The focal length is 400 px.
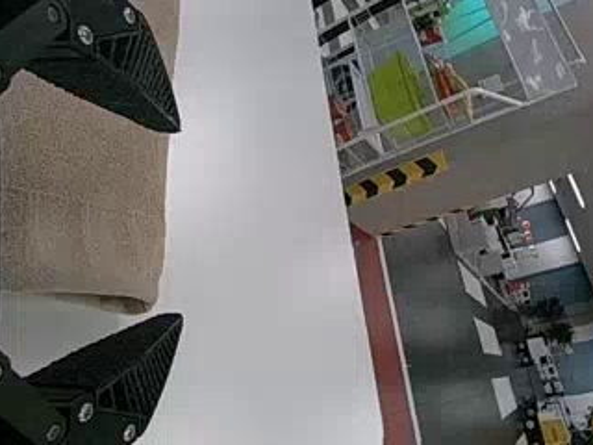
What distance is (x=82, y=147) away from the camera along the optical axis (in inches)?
11.22

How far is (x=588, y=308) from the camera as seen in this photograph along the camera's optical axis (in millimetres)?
11298

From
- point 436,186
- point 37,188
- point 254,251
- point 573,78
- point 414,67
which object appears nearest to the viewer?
point 37,188

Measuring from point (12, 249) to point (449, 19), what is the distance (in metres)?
2.555

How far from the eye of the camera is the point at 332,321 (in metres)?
0.525

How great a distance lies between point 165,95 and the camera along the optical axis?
0.615ft

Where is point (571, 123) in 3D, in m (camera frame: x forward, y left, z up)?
(2.015, -1.481, 0.535)

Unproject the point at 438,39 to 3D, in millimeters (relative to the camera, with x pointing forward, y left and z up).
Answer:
(1907, -697, 899)

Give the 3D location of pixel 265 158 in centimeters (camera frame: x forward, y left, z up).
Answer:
(52.3, 3.8, 8.2)

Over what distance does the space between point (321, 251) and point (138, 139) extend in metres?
0.309

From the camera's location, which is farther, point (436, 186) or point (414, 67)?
point (436, 186)

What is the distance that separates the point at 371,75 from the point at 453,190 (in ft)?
3.542

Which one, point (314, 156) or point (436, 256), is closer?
point (314, 156)

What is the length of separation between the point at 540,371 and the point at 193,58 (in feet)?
44.936

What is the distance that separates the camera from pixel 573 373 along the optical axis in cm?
1115.9

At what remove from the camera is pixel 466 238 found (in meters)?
6.824

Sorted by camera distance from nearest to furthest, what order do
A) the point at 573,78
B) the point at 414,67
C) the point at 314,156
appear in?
the point at 314,156 → the point at 573,78 → the point at 414,67

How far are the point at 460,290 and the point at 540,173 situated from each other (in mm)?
3827

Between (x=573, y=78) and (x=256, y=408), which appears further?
(x=573, y=78)

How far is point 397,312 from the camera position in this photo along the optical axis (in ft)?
10.558

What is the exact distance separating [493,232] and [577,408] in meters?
7.364

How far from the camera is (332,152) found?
2.360ft

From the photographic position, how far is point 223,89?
0.491m
